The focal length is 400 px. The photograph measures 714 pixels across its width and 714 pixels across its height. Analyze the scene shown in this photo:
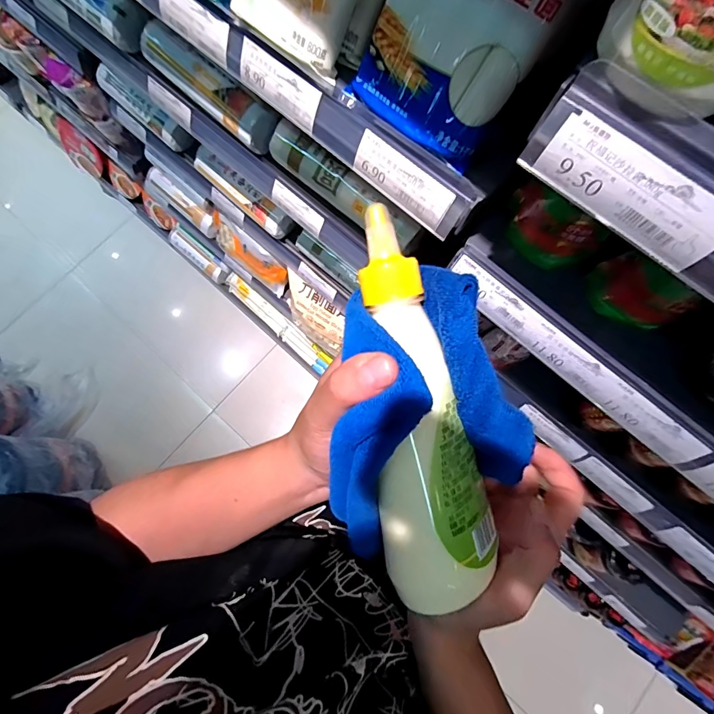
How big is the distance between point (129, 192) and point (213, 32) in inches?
48.90

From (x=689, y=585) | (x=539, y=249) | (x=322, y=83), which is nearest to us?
(x=322, y=83)

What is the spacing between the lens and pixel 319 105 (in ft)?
1.199

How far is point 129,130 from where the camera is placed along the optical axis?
0.975m

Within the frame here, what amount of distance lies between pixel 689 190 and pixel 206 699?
1.179ft

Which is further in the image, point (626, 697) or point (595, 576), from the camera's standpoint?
point (626, 697)

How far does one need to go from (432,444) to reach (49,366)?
1.800 metres

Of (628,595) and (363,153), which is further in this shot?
(628,595)

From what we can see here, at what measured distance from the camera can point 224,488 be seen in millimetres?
275

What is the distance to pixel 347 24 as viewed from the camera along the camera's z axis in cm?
32.0

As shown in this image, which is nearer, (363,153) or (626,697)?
(363,153)

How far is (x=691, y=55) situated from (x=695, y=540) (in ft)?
2.061

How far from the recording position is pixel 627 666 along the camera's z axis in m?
1.258

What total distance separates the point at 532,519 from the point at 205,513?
206mm

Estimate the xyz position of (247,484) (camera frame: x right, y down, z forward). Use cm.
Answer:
(-7.4, 8.5, 27.1)

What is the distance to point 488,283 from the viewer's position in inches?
16.25

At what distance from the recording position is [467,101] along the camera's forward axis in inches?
12.08

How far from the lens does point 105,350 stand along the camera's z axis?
5.132ft

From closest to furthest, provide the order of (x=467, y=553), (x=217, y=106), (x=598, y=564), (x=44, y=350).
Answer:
(x=467, y=553) < (x=217, y=106) < (x=598, y=564) < (x=44, y=350)

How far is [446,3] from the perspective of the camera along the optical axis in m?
0.280

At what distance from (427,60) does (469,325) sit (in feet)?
0.763

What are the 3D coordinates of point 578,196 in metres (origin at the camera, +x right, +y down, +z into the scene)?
(0.131, -0.096, 0.246)

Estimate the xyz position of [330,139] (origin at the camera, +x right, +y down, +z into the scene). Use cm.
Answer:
(-2.6, -20.6, 37.8)
